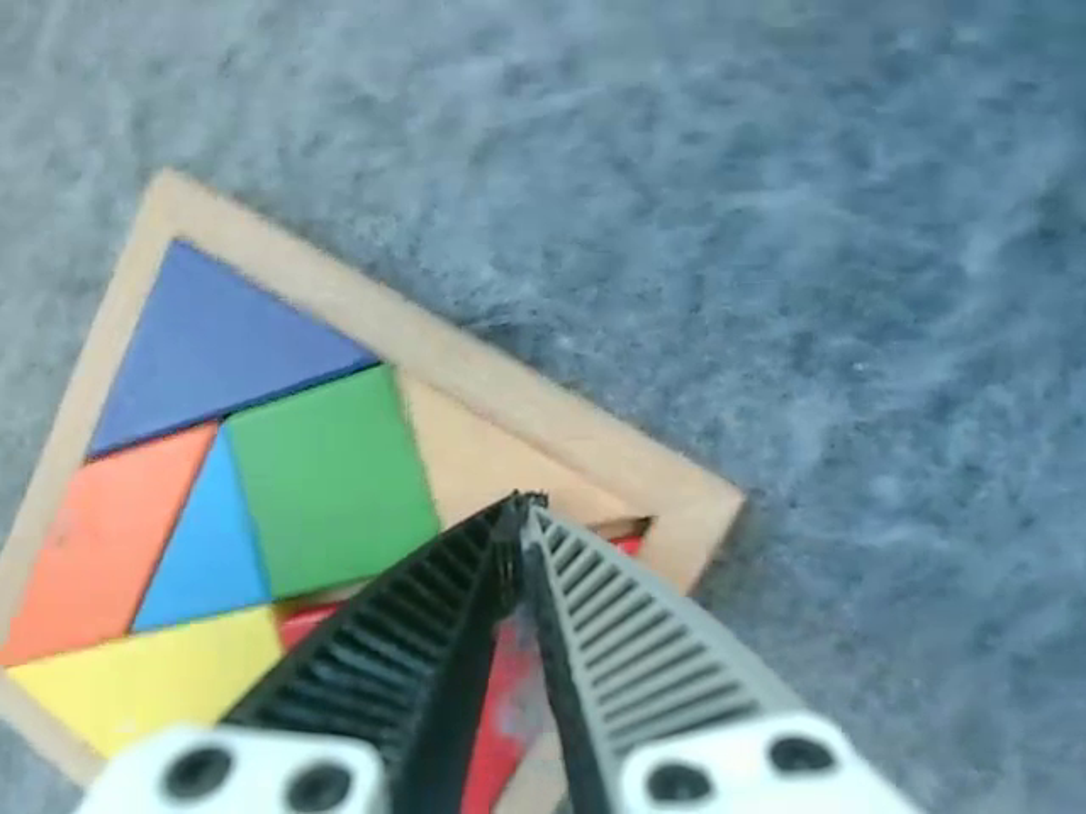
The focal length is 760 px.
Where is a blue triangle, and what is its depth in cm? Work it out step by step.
Pixel: (216, 348)
Edges: (177, 240), (234, 411)
Size in the image = √((234 − 177)² + (411 − 240)²) = 180 px
True size ≈ 3.4 cm
Depth = focal length × true size ÷ size in the image = 760 × 3.4 ÷ 180 = 14.4 cm
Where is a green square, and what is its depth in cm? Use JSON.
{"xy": [330, 467], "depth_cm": 13.3}
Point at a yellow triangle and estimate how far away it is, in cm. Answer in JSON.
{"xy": [119, 691], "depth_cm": 15.0}
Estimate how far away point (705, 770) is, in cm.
7.2
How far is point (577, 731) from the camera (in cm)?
8.7
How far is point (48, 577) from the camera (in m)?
0.153
